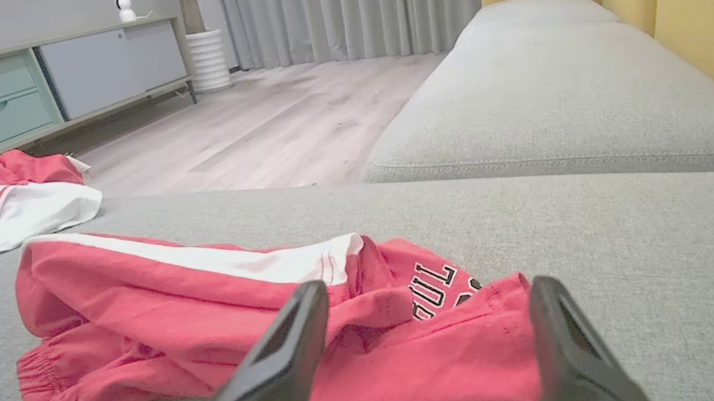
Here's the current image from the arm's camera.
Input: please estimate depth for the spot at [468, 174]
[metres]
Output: 0.639
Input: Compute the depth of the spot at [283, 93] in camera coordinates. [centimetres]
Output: 319.5
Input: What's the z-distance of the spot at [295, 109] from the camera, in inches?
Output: 106.7
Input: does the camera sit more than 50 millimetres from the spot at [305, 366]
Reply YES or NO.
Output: YES
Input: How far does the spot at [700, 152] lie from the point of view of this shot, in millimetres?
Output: 546
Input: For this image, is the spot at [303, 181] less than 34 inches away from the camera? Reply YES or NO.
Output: NO
